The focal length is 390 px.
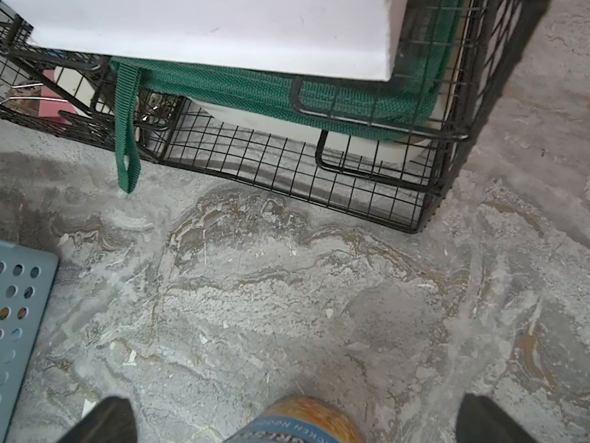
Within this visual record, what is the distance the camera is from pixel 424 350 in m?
0.249

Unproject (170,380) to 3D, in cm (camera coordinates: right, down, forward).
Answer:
(-9.1, 10.7, 29.1)

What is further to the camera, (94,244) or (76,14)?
(94,244)

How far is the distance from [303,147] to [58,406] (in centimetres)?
26.7

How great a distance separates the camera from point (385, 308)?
0.260 metres

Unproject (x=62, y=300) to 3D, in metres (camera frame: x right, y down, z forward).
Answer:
(-0.195, 0.061, 0.330)

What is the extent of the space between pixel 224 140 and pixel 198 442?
0.210 meters

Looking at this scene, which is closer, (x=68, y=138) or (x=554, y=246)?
(x=554, y=246)

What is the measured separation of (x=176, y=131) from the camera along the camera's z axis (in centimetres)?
33.1

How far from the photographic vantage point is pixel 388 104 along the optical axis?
165mm

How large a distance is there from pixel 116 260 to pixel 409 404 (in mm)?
246

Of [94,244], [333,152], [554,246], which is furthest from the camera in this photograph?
[94,244]

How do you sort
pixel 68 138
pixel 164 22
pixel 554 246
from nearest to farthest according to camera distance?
pixel 164 22 < pixel 554 246 < pixel 68 138

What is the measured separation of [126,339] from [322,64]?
261 mm

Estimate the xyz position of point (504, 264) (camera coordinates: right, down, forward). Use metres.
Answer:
(0.134, 0.025, 0.246)

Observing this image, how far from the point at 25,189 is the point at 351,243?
0.314 meters

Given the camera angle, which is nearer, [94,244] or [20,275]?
[20,275]

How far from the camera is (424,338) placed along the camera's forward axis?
0.821 ft

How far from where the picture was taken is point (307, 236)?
28.5cm

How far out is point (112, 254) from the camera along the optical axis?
32.7cm

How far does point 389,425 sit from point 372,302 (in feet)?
0.228

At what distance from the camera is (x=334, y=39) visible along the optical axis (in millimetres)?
124

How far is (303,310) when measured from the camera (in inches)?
10.81
